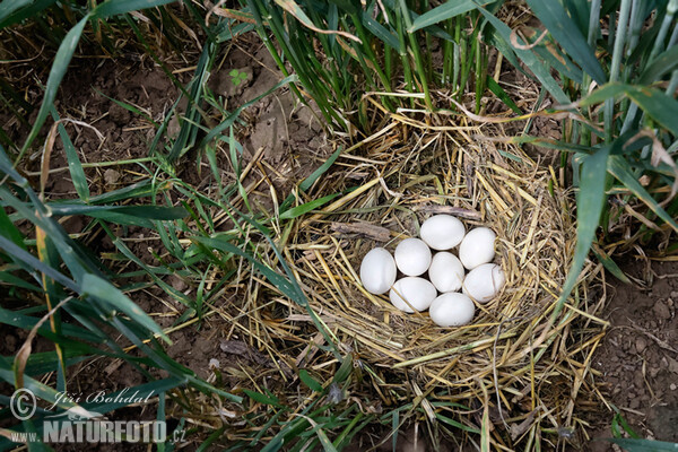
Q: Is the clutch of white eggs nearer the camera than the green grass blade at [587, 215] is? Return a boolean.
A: False
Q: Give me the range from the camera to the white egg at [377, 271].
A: 0.789 m
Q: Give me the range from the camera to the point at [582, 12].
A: 0.618 m
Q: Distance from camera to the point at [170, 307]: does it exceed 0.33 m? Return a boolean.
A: True
